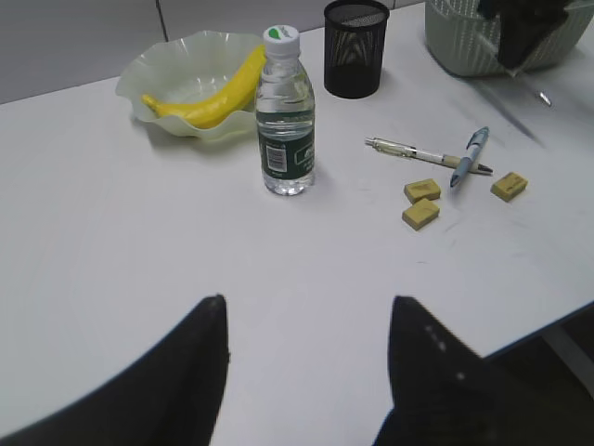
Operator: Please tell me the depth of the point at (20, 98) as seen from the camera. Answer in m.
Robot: Its depth is about 0.635 m.
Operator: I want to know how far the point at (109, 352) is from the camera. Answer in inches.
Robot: The camera is 14.8 in from the point at (109, 352).
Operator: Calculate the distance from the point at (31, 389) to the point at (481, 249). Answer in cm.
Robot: Straight line: 40.2 cm.
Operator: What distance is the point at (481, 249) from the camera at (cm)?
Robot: Approximately 43.7 cm.
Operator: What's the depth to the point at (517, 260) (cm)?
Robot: 42.7 cm.
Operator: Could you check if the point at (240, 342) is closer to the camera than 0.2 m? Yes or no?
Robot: No
